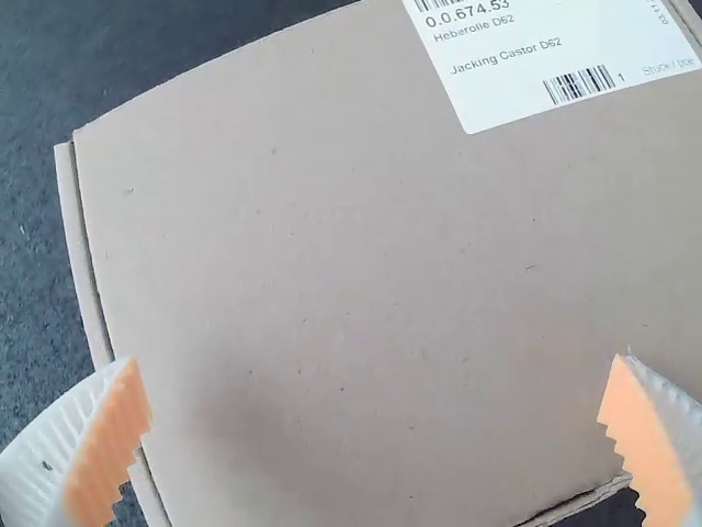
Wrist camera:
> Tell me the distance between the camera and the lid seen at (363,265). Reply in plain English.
The lid seen at (363,265) sits about 138mm away.
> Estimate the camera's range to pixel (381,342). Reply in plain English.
It's about 136mm away.
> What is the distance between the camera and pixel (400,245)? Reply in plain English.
It's about 138mm away.
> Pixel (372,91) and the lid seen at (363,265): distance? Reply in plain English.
Straight line: 43mm.
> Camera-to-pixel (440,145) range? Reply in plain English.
Roughly 140mm.
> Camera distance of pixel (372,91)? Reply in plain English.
142mm from the camera.
